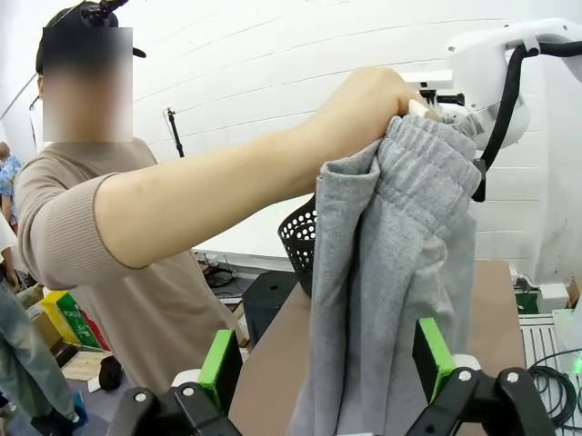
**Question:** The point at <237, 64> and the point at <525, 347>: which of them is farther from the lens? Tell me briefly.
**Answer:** the point at <237, 64>

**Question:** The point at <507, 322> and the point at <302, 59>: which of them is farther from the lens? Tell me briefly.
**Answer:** the point at <302, 59>

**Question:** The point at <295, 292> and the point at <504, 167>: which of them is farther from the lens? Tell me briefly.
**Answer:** the point at <504, 167>

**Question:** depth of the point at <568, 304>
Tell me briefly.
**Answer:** It's 1161 mm away.

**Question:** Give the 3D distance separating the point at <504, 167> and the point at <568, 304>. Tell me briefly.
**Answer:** The distance is about 787 mm.

